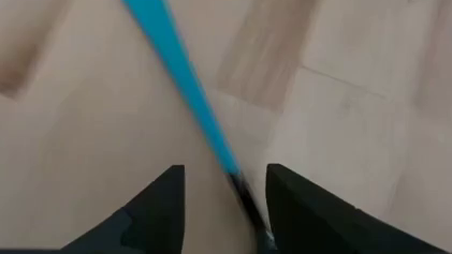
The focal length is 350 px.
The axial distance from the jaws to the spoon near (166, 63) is 32 mm.
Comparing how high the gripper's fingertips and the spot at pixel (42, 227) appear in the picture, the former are higher.
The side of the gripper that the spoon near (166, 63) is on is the left.
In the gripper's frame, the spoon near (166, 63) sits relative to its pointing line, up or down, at 30 mm up.
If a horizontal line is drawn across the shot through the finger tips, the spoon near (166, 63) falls above it.
